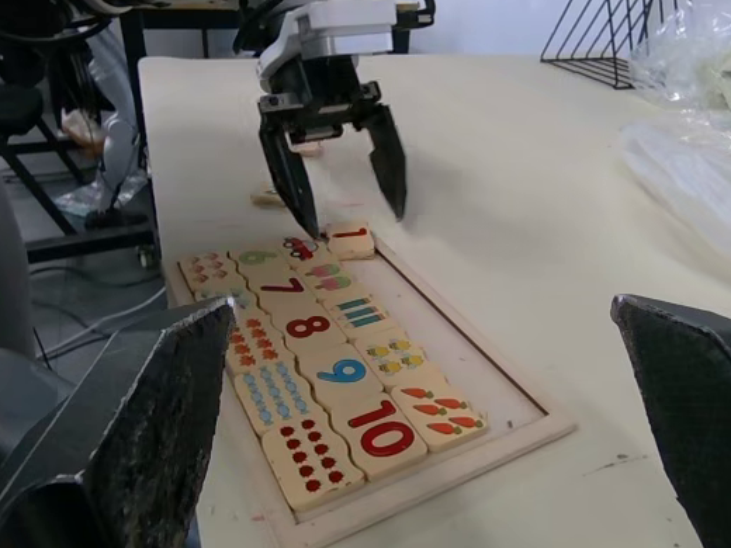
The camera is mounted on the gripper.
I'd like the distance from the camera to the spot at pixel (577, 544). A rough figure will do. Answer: ~0.18 metres
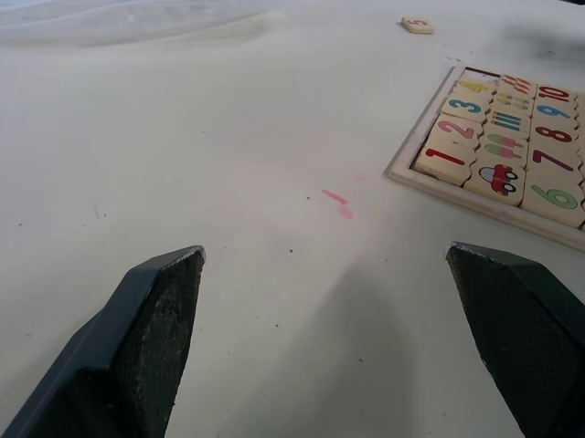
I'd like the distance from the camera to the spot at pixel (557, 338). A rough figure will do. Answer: ~0.06 metres
